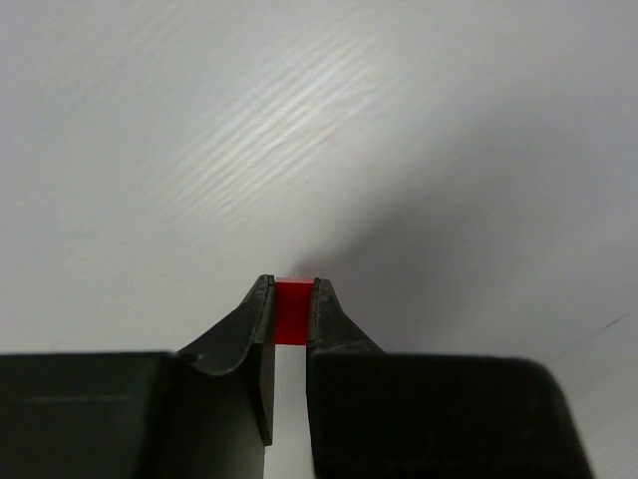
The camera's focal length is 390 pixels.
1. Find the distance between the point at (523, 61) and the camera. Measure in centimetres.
about 15 cm
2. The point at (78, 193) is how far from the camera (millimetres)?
about 181 mm
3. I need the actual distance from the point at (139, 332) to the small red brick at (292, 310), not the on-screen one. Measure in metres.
about 0.10 m
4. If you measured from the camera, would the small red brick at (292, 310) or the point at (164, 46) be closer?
the small red brick at (292, 310)
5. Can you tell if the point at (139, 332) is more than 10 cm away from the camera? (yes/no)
yes
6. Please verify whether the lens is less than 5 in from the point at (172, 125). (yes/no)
no
